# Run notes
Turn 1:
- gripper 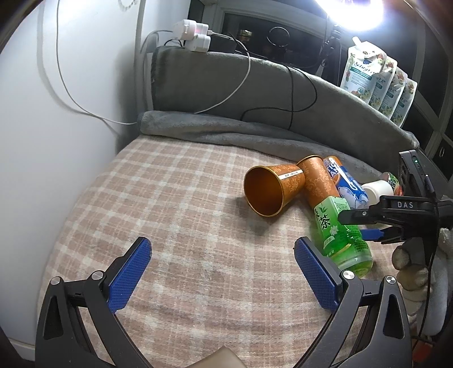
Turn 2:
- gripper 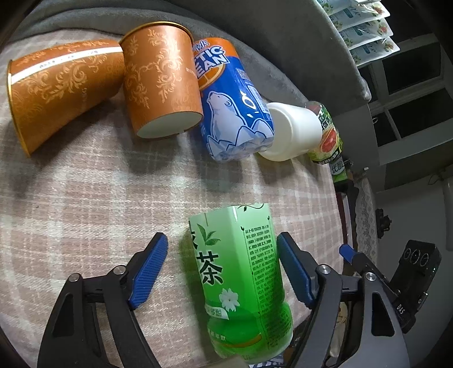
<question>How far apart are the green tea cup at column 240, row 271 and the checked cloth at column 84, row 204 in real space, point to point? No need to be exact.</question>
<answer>My estimate is 11 centimeters.</answer>
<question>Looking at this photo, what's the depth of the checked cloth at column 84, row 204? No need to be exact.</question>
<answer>9 centimeters from the camera.</answer>
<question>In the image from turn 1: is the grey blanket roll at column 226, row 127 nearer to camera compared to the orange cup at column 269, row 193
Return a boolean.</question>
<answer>False</answer>
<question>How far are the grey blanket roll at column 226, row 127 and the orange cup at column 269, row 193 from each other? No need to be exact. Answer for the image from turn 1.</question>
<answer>That's roughly 17 centimeters.</answer>
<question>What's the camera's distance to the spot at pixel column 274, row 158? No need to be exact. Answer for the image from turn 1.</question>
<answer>Somewhere near 36 centimeters.</answer>
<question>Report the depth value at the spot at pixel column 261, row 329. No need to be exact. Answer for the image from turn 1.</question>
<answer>13 centimeters from the camera.</answer>
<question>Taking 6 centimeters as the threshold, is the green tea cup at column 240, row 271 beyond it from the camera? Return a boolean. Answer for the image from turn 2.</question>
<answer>True</answer>
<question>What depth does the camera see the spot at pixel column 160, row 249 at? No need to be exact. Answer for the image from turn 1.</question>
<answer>Looks like 18 centimeters.</answer>
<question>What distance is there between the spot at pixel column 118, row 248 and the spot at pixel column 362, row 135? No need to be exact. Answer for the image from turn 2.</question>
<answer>Roughly 72 centimeters in a straight line.</answer>
